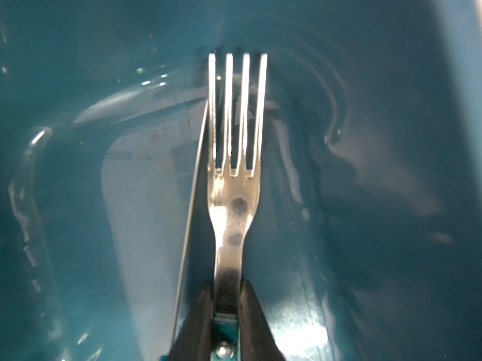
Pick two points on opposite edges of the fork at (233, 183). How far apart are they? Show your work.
Physical size ≈ 2.2 cm
Opposite edges: (207, 183), (259, 184)
Size in pixels = √((259 − 207)² + (184 − 183)²) = 52 px
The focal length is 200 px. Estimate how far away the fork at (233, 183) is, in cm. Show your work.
Depth = focal length × physical size ÷ size in pixels = 200 × 2.2 ÷ 52 = 8.5 cm
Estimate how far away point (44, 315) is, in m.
0.107
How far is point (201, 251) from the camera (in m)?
0.095
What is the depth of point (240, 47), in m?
0.082
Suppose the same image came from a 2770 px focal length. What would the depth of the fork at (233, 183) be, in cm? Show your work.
Depth = focal length × physical size ÷ size in pixels = 2770 × 2.2 ÷ 52 = 117.2 cm
